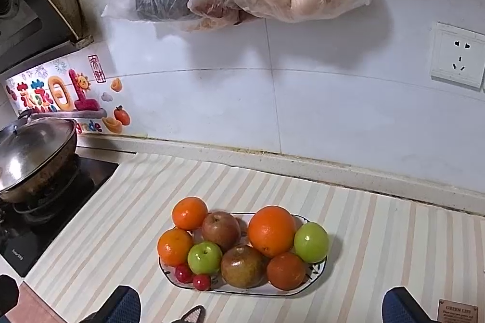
- Which direction, right or left, would a robot push the plate at (x=314, y=271) to get it to the brown label?
- right
- Is the brown label sitting left or right of the green fruit at (x=311, y=239) in the photo?
- right
- For grasp planning: is the width of the green fruit at (x=311, y=239) less than 7 centimeters?
- yep
- To drag the brown label across to the green fruit at (x=311, y=239), does it go up or down in the image?
- up
